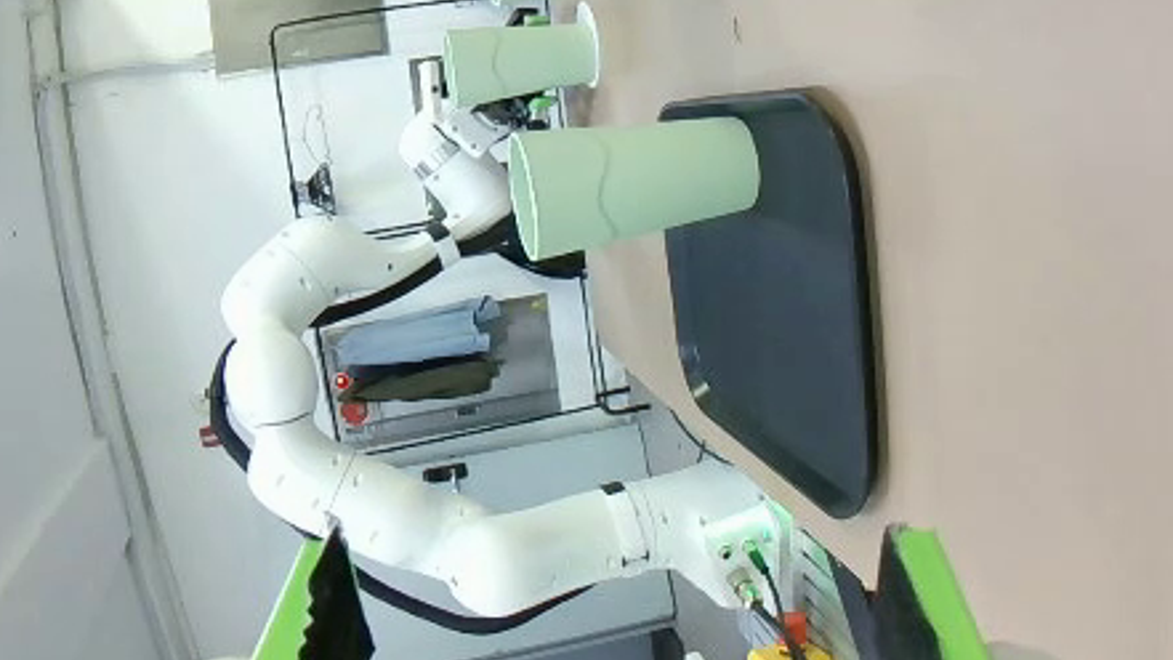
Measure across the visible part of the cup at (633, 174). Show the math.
Actual span: about 7.0 cm
Edges: (623, 127), (646, 231)
Span in pixels = sqrt((646 - 623)^2 + (231 - 127)^2) = 107 px
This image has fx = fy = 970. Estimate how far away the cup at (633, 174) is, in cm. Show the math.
Distance = focal length * actual span / span in pixels = 970 * 7.0 / 107 = 63.5 cm
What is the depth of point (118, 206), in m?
3.964
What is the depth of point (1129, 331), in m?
0.328
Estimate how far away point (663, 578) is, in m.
4.822
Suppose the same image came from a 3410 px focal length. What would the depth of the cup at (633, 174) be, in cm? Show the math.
Distance = focal length * actual span / span in pixels = 3410 * 7.0 / 107 = 223.1 cm
